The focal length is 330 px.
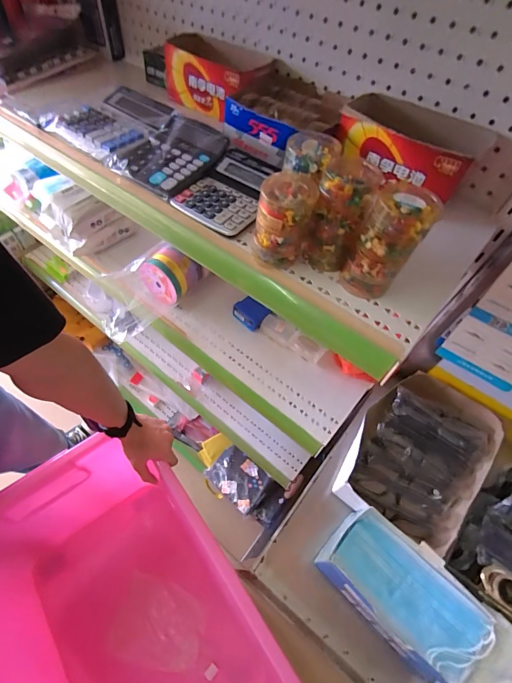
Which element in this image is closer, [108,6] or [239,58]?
[239,58]

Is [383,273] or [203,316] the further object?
[203,316]

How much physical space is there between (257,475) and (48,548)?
59.5 centimetres

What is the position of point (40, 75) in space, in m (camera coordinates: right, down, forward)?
(-0.496, -0.595, 0.747)

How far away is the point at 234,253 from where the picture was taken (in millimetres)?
438

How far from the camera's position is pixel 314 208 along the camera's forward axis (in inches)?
15.54

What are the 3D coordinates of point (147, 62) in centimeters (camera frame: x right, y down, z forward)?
(-26.3, -64.2, 80.0)

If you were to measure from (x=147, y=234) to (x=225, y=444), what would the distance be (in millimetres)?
730

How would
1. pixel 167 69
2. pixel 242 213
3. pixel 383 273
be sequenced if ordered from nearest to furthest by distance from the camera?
pixel 383 273, pixel 242 213, pixel 167 69

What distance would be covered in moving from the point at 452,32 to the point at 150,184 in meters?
0.43

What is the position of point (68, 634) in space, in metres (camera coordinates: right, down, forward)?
(-0.384, 0.596, 0.592)

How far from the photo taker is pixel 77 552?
27.18 inches

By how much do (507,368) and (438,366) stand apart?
16.5 cm

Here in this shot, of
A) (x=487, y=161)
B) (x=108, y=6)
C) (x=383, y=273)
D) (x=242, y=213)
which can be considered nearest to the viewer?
(x=383, y=273)

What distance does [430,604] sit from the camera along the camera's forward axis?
43.1cm

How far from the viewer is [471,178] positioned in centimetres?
56.6

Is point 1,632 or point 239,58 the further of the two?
point 239,58

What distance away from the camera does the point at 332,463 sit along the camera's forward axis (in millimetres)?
582

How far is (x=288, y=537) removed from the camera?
0.50m

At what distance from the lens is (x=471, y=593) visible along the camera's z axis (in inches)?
17.47

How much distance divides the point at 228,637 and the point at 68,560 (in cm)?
38.9

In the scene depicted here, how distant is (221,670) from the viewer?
0.58 metres

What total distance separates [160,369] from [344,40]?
83.8 centimetres
